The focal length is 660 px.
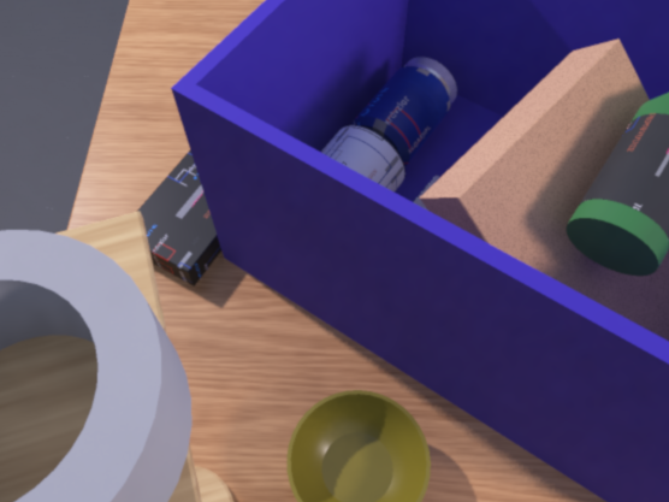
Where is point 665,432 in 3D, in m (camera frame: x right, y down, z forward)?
(0.184, 0.101, 0.372)

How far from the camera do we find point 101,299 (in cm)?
21.5

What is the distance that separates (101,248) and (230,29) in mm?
534

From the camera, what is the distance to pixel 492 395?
47.6 centimetres

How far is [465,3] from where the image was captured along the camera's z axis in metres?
0.60

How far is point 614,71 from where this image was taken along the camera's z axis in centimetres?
46.1

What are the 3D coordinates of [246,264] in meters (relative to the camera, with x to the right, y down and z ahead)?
(-0.078, 0.012, 0.581)

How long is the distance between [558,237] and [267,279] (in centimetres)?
24.8

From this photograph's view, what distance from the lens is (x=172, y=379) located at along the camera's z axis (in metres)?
0.22

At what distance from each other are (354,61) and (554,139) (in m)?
0.23

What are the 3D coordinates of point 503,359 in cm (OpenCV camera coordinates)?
(10.7, 6.9, 42.2)

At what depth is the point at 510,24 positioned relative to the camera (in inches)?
23.18

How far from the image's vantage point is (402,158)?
2.004 ft

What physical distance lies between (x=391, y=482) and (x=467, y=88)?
0.40 metres

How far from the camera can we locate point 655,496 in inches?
17.41

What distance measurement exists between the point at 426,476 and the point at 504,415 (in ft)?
0.24

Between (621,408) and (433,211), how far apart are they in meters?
0.17

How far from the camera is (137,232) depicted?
0.932ft
